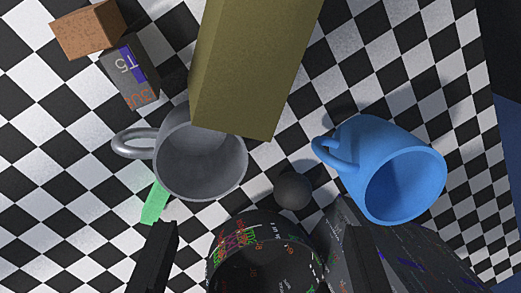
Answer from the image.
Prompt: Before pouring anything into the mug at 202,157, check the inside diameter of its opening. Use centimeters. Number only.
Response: 7

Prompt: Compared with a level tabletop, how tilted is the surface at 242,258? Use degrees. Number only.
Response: 0

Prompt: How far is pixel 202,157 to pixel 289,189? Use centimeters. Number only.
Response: 10

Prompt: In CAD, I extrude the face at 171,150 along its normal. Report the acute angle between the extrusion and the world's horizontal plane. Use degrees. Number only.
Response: 12

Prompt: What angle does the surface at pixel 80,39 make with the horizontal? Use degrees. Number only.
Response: 0

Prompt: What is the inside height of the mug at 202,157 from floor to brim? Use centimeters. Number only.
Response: 7

